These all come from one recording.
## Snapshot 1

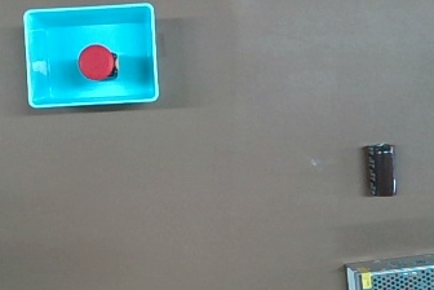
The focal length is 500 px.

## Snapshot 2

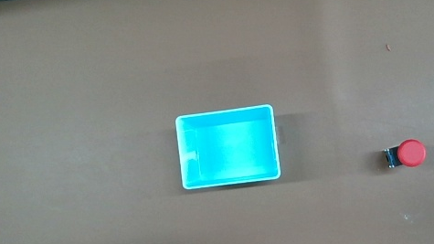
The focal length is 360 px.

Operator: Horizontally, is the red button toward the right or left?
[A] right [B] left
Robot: A
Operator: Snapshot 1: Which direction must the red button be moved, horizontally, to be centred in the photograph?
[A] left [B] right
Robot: B
